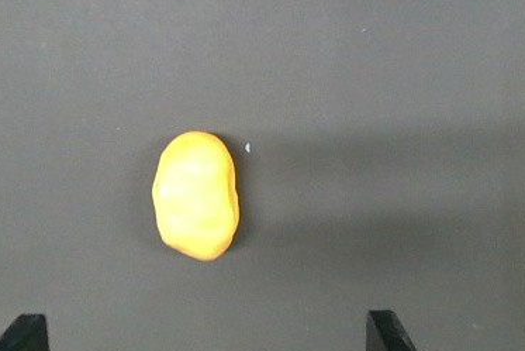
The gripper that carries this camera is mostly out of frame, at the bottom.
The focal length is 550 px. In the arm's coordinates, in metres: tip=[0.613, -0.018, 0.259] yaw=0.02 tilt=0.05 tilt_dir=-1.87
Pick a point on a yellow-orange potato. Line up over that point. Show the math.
Yellow-orange potato: at (199, 196)
Going straight down, the gripper lands at: (234, 185)
Gap right in the image ~ -0.024 m
Gap up in the image ~ -0.005 m
Image right, in the arm's axes = (cos(yaw), sin(yaw)) = (cos(0.02), sin(0.02)) = (1.000, 0.020)
Image up, in the arm's axes = (-sin(yaw), cos(yaw)) = (-0.020, 1.000)
Move = gap right * image right + gap up * image up = -0.024 * (1.000, 0.020) + (-0.005) * (-0.020, 1.000) = (-0.024, -0.005) m
Target = tip + move = (0.613, -0.018) + (-0.024, -0.005) = (0.589, -0.023) m
Length of the move = sqrt((-0.024)**2 + (-0.005)**2) = 0.025 m
Lined up before the move (within 0.02 m)? 0.025 >= 0.02, so no
